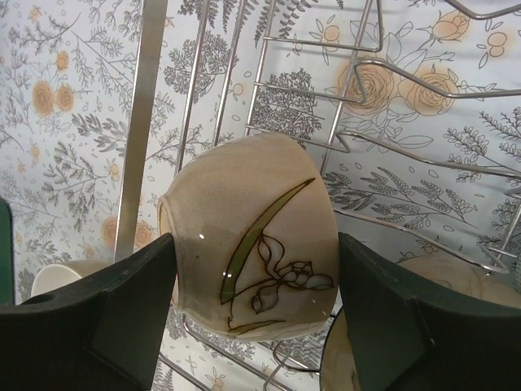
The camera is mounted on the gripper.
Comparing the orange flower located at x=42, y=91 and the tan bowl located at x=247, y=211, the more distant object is the orange flower.
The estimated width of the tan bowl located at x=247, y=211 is 7 cm.
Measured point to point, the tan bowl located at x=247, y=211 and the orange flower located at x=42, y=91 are 37 cm apart.
